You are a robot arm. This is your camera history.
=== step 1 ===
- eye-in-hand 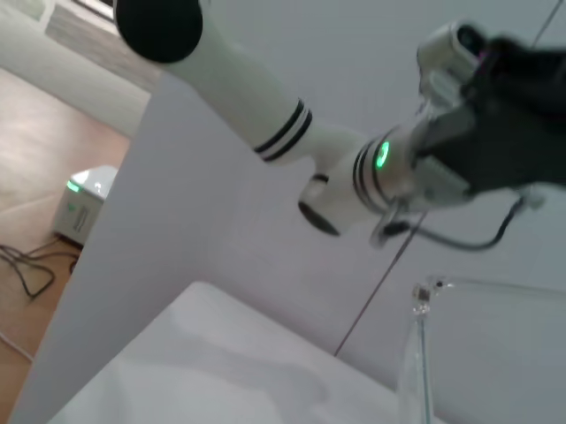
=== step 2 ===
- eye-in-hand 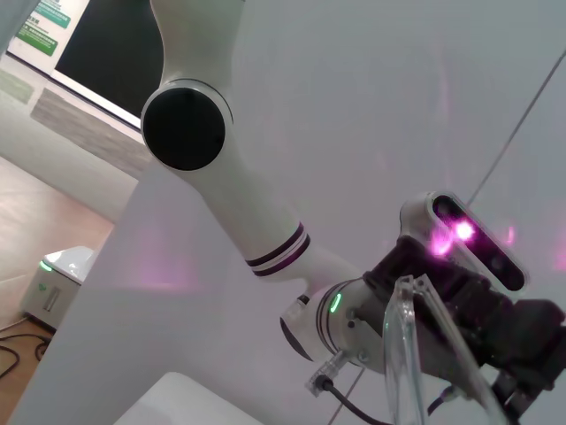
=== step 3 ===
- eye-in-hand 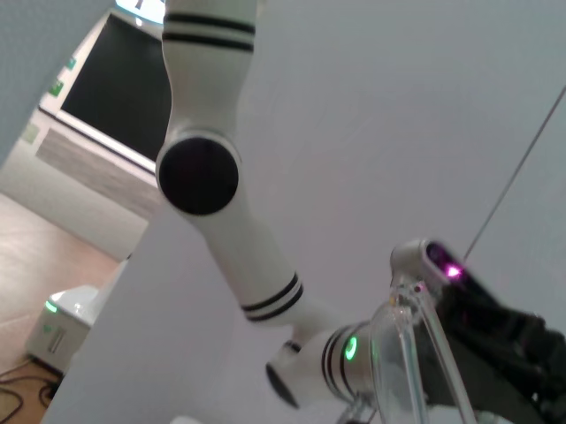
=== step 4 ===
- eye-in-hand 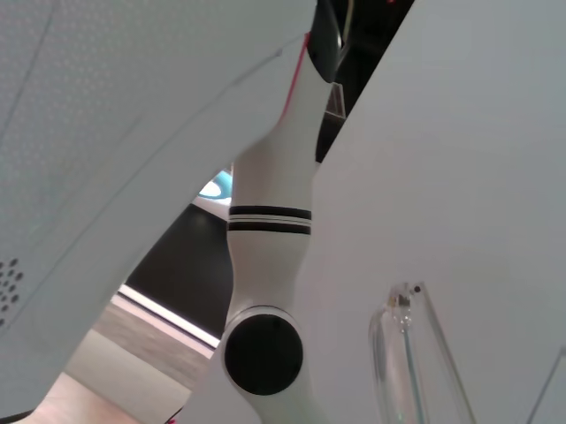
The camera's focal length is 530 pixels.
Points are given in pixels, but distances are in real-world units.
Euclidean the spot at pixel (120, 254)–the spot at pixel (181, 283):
503.4 cm
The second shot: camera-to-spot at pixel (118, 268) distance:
73.5 cm
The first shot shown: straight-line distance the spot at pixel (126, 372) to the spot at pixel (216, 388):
9.1 cm
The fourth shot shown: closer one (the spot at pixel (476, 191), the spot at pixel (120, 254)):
The spot at pixel (120, 254)
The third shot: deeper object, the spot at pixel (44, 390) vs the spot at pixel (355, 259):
The spot at pixel (44, 390)
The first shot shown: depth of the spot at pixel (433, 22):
62.9 cm
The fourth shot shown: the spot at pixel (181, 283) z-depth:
516.0 cm
